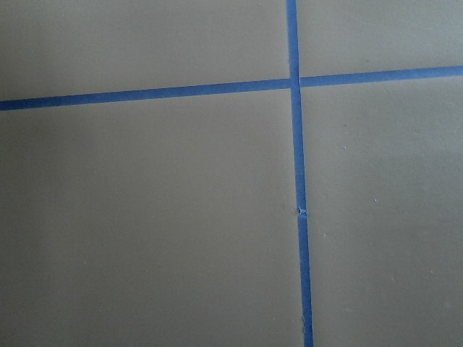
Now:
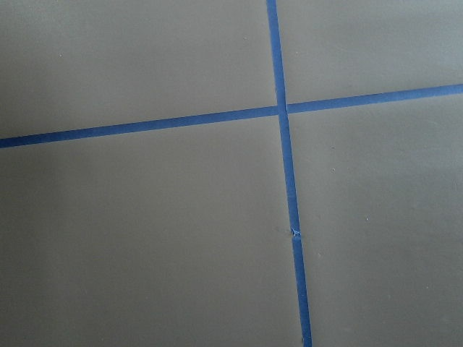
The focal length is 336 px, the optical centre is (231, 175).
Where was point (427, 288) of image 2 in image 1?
[432, 272]
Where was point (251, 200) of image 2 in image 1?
[257, 176]
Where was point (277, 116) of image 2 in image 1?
[289, 90]
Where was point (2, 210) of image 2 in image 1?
out of view
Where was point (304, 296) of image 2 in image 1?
[306, 275]
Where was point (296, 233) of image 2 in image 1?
[302, 211]
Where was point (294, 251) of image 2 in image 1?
[299, 230]
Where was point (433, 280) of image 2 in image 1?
[438, 264]
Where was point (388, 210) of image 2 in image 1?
[398, 192]
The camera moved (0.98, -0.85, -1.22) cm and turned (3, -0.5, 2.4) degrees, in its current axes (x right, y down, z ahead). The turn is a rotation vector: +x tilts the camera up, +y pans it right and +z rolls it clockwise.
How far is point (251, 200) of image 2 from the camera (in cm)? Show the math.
Match in image 1: (257, 176)
Lens distortion: small
With the camera's turn undone = (257, 176) rotated by (-3, 0.5, -2.4) degrees = (260, 192)
Parallax in x = 260 − 251 = 9 px, too small to triangulate
Depth ≈ 36.4 cm
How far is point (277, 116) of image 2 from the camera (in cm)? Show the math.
Match in image 1: (289, 90)
Lens distortion: small
With the camera's turn undone = (289, 90) rotated by (-3, 0.5, -2.4) degrees = (288, 106)
Parallax in x = 288 − 277 = 11 px
Pixels from centre = 288 − 231 = 57 px
Depth = (focal length × move right − pixels from centre × move ahead) / parallax = (336 × 0.98 − 57 × (-1.22)) / 11 = (329.28 − (-69.54)) / 11 = 398.82 / 11 = 36.3 cm
